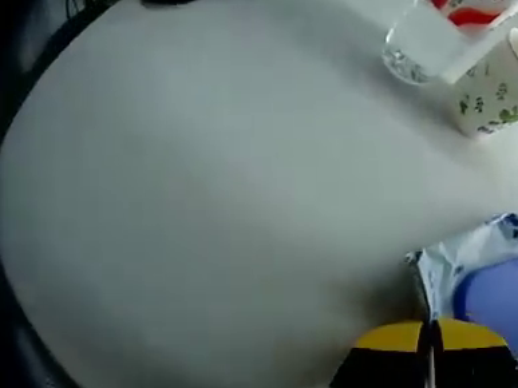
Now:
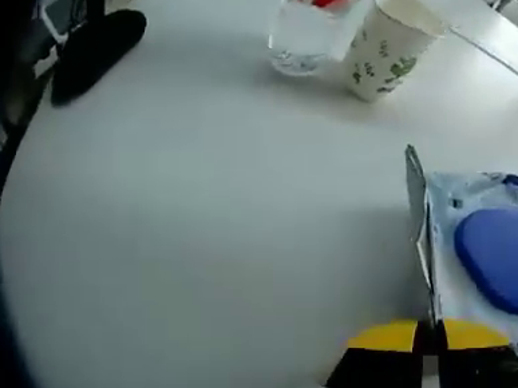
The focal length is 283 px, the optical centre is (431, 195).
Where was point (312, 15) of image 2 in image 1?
[442, 28]
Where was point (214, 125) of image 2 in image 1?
[306, 99]
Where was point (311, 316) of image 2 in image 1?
[340, 332]
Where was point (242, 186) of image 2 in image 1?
[316, 176]
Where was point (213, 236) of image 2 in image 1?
[268, 214]
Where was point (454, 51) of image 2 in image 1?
out of view
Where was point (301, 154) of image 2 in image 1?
[386, 165]
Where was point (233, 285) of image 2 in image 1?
[271, 273]
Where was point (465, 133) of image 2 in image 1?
out of view
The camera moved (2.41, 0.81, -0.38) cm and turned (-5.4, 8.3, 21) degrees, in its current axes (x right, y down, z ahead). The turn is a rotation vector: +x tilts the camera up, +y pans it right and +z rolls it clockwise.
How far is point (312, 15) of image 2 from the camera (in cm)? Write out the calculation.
In image 1: (442, 28)
Lens distortion: too large to triangulate
Depth ≈ 14.7 cm
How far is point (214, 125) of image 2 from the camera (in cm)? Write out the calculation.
In image 1: (306, 99)
Lens distortion: too large to triangulate
Depth ≈ 13.2 cm
